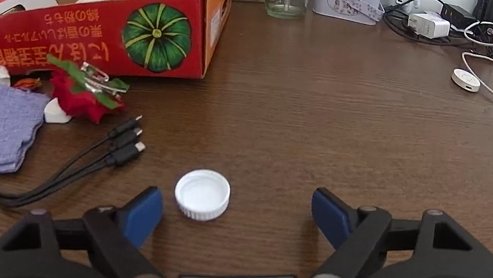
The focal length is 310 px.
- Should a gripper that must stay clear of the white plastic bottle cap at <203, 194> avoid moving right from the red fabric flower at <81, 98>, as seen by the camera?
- Yes
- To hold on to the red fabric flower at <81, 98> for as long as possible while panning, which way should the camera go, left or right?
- Left
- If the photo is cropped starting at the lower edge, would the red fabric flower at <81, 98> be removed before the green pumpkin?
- Yes
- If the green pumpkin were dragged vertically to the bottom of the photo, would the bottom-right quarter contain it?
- No
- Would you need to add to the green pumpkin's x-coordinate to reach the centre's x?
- Yes
